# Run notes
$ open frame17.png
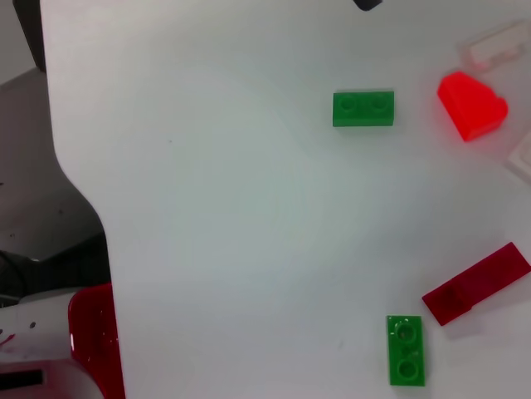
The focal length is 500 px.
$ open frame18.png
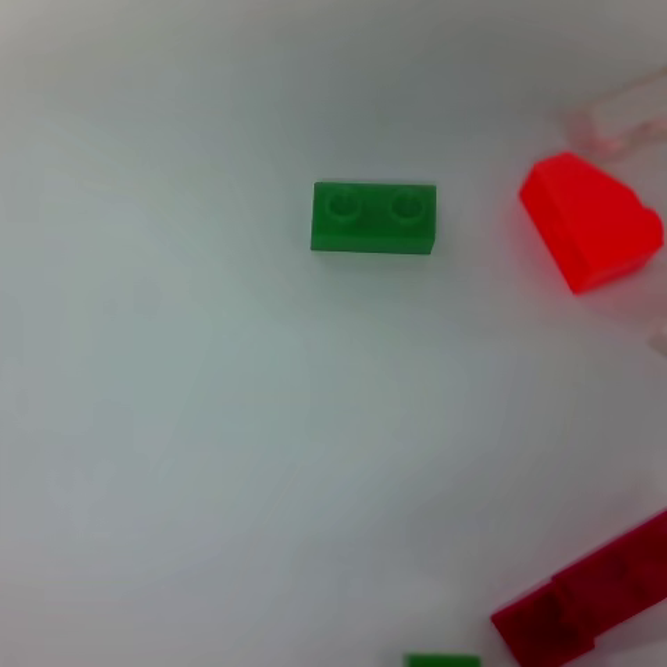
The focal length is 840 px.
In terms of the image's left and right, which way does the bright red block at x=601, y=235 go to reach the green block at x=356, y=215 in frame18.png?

Left

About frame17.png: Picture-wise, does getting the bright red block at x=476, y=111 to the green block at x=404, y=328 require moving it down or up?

Down

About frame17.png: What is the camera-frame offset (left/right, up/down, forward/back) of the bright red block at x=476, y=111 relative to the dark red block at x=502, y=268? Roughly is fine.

Left 0.01 m, then up 0.07 m, then forward 0.01 m

